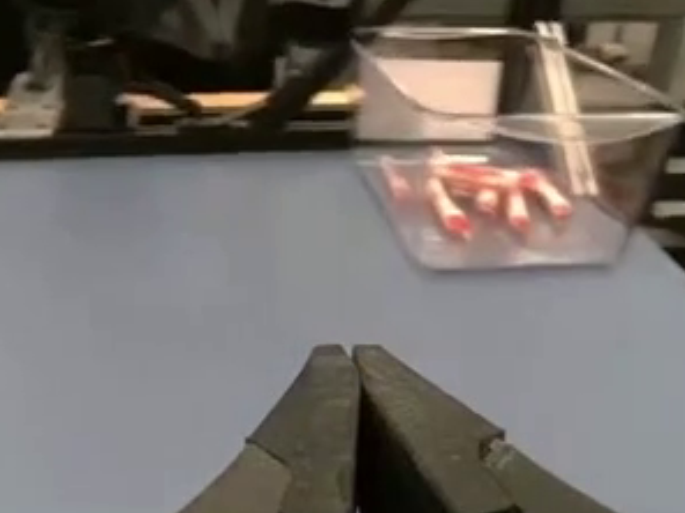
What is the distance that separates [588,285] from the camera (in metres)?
0.45

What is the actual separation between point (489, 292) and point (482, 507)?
14.96 inches

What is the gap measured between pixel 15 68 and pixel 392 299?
1192 mm

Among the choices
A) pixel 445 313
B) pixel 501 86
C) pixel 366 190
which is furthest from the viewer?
pixel 501 86

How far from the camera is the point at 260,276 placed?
1.433ft

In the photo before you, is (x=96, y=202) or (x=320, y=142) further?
(x=320, y=142)

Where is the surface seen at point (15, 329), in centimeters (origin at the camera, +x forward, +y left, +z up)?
(37.1, 16.8, -3.7)

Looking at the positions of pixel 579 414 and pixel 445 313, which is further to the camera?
pixel 445 313

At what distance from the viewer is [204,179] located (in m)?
0.56

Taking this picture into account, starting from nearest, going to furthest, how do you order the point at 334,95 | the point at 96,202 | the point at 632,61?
the point at 96,202
the point at 334,95
the point at 632,61

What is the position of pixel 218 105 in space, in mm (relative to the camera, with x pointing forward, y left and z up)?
(681, 114, 138)

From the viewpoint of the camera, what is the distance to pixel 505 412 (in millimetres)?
341

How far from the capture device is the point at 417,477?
7.2 cm

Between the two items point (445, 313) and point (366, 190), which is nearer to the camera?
point (445, 313)

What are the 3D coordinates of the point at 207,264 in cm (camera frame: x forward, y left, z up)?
(44.4, 8.2, -0.5)

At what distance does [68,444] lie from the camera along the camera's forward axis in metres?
0.30

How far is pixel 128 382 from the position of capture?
34.1 centimetres

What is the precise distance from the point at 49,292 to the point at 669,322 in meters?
0.34

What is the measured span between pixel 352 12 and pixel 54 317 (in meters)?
0.24

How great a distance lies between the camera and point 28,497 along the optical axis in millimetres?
274

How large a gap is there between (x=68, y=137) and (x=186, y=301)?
247mm

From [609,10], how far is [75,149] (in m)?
2.29

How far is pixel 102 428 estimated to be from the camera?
0.31m
